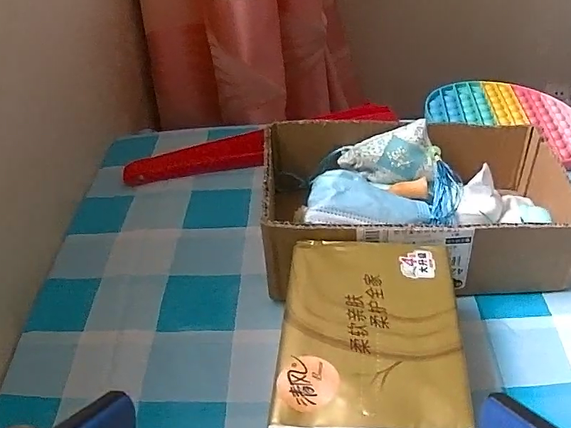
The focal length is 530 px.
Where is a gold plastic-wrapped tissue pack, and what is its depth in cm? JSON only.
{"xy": [371, 370], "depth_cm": 24.9}
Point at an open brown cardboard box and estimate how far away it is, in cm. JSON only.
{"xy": [519, 249], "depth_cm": 33.5}
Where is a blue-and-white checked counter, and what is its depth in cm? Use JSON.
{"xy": [186, 291], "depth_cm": 38.1}
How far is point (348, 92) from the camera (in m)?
1.102
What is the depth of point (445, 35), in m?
1.118
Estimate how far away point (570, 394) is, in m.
0.301
